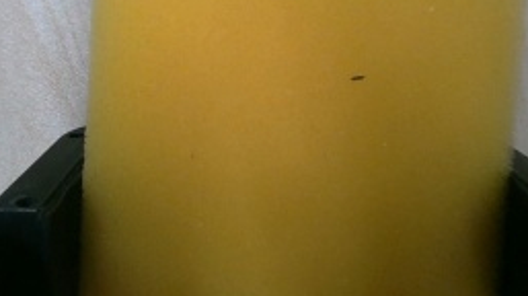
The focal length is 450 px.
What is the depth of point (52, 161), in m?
0.076
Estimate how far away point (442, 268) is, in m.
0.064
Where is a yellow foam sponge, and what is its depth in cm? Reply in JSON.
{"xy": [307, 31], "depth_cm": 5.9}
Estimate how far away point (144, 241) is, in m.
0.062
